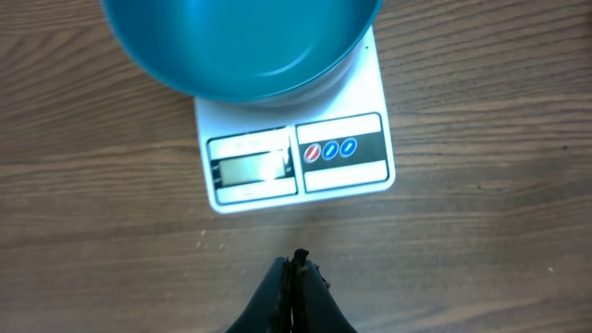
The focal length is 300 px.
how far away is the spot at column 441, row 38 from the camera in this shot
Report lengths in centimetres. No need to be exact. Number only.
26
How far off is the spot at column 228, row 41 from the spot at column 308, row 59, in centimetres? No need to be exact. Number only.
6
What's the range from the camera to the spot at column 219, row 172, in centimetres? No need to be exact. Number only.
24
